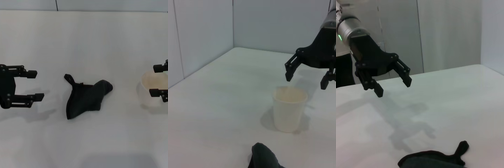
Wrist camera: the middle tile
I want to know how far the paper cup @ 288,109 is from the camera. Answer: ~426 millimeters
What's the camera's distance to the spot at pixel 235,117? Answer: ~506 millimeters
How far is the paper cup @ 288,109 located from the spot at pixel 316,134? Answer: ~92 millimeters
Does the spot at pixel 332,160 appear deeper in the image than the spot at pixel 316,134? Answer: no
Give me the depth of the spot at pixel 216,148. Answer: ~410 millimeters
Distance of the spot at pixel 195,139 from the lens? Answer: ~432 millimeters
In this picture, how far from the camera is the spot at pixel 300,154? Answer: ~406 millimeters
